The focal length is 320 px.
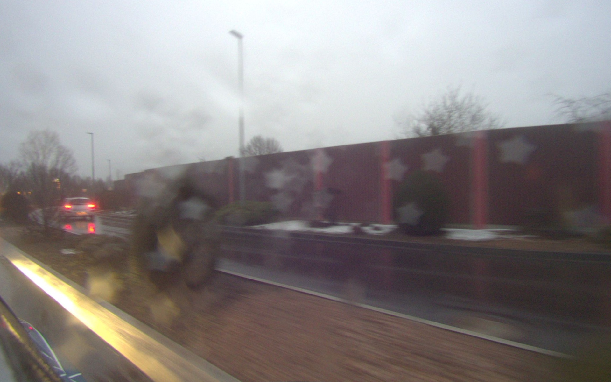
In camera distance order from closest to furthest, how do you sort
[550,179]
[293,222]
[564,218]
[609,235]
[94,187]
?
[609,235] < [564,218] < [550,179] < [293,222] < [94,187]

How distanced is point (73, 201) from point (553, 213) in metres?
13.9

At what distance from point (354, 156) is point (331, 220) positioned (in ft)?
8.91

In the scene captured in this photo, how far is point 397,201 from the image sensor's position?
11.1 m

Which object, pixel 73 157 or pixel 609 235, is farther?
pixel 73 157

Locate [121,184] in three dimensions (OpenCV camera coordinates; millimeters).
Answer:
(-17454, -547, 30855)

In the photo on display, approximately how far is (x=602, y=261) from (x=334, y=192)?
23.0ft

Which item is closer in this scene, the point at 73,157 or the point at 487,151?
the point at 487,151

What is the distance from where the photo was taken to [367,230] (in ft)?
32.0

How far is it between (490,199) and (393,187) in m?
2.97

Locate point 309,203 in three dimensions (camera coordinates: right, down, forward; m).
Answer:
(0.39, 0.57, 13.57)

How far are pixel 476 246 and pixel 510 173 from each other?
3250 mm

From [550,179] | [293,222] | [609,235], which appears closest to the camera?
[609,235]

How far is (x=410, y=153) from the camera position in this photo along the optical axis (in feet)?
35.6

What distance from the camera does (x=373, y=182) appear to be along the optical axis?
11700mm

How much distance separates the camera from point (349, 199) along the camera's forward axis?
40.4ft

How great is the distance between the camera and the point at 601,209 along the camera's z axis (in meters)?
8.39

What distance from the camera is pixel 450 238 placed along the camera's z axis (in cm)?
821

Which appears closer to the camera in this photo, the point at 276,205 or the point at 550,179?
the point at 550,179

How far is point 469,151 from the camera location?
978cm

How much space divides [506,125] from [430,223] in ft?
12.2

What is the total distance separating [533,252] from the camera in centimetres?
680

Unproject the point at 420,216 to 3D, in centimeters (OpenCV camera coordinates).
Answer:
(325, 71, 862)
